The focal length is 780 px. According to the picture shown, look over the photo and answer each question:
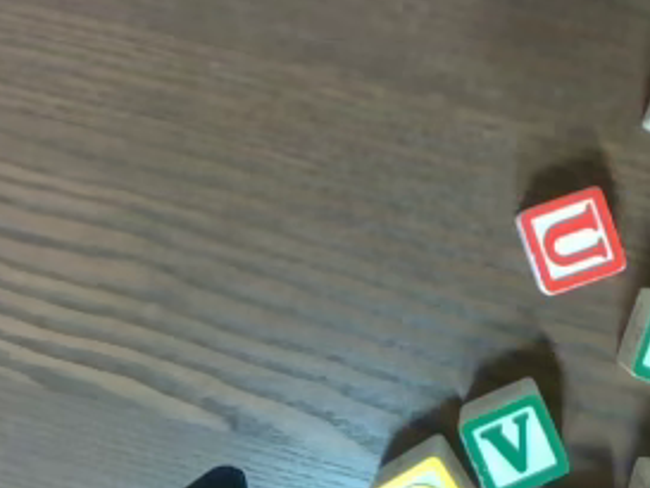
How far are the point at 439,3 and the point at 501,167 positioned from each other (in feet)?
0.22

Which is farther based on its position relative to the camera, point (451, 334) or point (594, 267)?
point (451, 334)

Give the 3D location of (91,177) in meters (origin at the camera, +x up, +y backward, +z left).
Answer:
(0.026, -0.322, 0.087)

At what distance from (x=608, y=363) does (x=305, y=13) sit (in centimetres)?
17.7

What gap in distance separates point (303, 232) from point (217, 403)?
7.4cm

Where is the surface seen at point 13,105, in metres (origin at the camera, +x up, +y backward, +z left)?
(0.054, -0.328, 0.118)

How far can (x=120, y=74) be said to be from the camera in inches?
12.56

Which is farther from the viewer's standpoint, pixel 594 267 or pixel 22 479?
pixel 22 479

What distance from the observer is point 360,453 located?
30.0 centimetres

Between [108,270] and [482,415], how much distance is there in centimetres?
15.5

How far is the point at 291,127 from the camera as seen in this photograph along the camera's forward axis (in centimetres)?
30.5

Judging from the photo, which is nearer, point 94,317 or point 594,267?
point 594,267

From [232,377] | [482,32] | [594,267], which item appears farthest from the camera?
[232,377]

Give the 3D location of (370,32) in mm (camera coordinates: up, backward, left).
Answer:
(81, -299, -18)

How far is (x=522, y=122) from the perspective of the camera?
0.29 metres

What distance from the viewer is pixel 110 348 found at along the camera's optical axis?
32.0cm

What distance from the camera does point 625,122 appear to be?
27.9cm

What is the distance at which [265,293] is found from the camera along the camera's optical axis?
0.31m

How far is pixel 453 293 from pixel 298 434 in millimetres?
80

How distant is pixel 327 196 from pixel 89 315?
0.10 meters

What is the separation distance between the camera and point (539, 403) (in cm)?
25.6

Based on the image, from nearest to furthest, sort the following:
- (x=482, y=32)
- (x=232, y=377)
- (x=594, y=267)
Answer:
(x=594, y=267), (x=482, y=32), (x=232, y=377)

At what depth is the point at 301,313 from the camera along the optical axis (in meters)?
0.30
